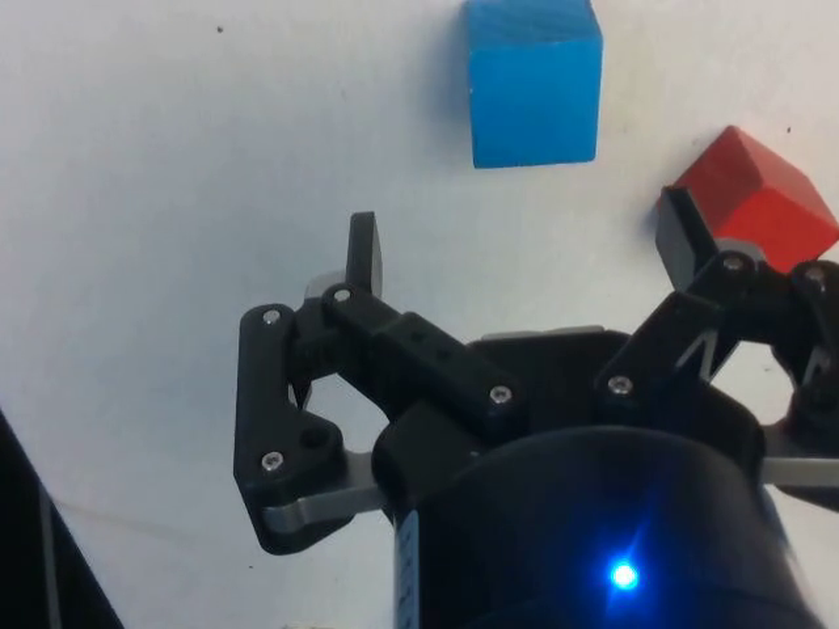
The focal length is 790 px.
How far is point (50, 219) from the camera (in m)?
0.40
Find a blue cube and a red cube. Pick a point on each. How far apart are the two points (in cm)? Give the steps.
Blue cube: at (534, 49), depth ≈ 28.6 cm
Red cube: at (753, 197), depth ≈ 32.7 cm
Gap across the image ≈ 10.5 cm
Depth gap = 32.7 − 28.6 = 4.1 cm
Straight-line distance = √(gap across the image² + depth gap²) = √(10.5² + 4.1²) = 11.3 cm
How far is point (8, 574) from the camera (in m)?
0.60
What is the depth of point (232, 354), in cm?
45.8
